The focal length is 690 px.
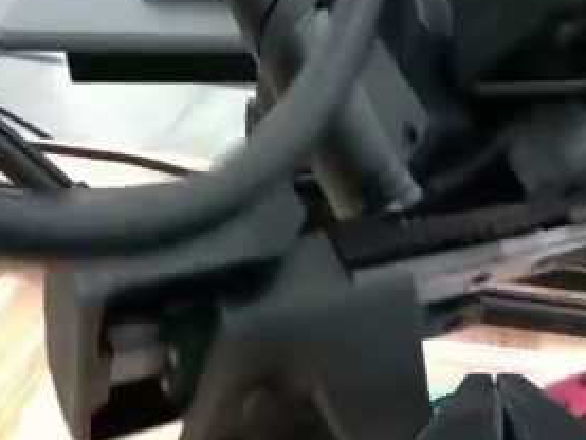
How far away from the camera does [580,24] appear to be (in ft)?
0.37

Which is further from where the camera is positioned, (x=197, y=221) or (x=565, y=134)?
(x=565, y=134)

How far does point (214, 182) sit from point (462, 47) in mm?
56

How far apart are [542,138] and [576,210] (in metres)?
0.03

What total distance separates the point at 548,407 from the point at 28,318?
46.2 cm

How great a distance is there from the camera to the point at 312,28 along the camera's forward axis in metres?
0.15

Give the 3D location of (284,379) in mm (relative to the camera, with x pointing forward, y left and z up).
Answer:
(101, 1, -23)

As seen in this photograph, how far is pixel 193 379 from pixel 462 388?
0.133 feet

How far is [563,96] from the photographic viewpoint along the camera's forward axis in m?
0.14

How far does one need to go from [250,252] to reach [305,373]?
19 millimetres

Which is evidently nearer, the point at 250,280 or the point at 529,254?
the point at 250,280

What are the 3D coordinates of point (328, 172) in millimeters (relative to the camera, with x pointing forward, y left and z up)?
(130, -7, 9)

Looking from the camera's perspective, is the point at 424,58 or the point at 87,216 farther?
the point at 424,58

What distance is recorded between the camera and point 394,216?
0.416ft

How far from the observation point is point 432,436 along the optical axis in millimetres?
77

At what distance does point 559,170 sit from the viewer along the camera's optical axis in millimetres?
139

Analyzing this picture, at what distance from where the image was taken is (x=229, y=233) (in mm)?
102

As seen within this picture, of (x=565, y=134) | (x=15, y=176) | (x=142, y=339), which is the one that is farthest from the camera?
(x=15, y=176)

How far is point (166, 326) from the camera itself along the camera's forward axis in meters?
0.11

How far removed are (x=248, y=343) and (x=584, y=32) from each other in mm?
78

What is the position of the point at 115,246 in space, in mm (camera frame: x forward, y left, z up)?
(91, 21, -4)

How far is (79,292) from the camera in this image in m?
0.11

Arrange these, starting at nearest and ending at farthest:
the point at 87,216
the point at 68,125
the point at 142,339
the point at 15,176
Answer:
the point at 87,216 → the point at 142,339 → the point at 15,176 → the point at 68,125
